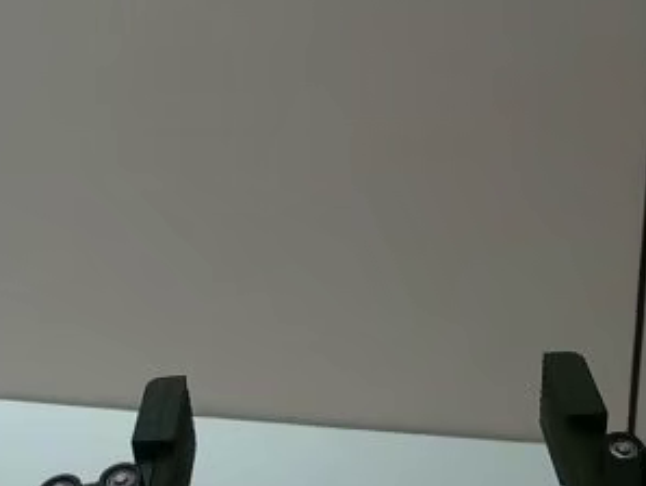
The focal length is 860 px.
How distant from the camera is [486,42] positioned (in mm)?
392

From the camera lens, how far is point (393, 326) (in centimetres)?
47.6

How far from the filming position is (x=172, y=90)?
443 millimetres

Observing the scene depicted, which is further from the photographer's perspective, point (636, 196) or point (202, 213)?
point (202, 213)

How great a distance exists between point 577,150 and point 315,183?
0.440 ft

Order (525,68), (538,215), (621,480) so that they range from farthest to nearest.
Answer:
(538,215)
(525,68)
(621,480)

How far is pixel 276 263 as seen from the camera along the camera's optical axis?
0.477 metres

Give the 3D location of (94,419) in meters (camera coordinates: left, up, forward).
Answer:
(0.140, -0.107, 0.543)

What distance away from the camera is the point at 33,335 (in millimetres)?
542

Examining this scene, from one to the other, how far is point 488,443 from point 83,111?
0.289 m

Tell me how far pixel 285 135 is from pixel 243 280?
0.305ft

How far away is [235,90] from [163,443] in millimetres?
303

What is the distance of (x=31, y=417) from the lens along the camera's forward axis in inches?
21.59

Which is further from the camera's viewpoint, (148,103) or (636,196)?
(148,103)

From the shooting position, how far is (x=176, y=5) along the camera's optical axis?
1.380ft

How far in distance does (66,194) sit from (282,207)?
0.129 m

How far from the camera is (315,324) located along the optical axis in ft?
1.601

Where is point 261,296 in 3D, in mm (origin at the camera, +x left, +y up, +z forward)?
(34, -29, 489)

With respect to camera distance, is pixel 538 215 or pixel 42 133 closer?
pixel 538 215

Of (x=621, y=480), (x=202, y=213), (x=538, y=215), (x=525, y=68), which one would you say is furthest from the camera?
(x=202, y=213)

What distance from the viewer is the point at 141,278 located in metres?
0.503

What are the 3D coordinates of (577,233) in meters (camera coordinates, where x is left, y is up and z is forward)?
(-0.127, 0.005, 0.425)
